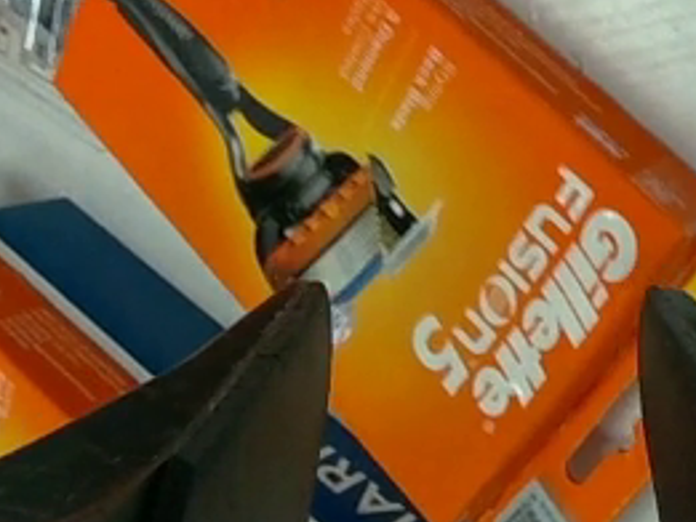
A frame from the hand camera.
How far is the point at <588, 209> from me, looking through this camera in mm? Reply in plain English.
Answer:
Around 209mm.
Is the point at <6, 416> nearer the camera than the point at <425, 302>, or is it the reverse? Reply in plain English.
Answer:
The nearer one is the point at <425, 302>.
Work out how far the point at <348, 9> is from the camera's viewpoint. Report lengths in mm. Reply in plain English.
Answer:
239mm, roughly.
which one is more distant the point at <526, 275> or the point at <425, 518>
Reply in plain English.
Answer:
The farther one is the point at <425, 518>.
Taking depth into account, what's the distance between the point at <425, 518> and the point at <526, 275> in mm? Reply in plain English.
Answer:
Looks like 80mm.
Tell me how far into the scene the point at <204, 27> sits, measured from the camera. Report lengths in mm. Reply in plain English.
Answer:
271mm or so.
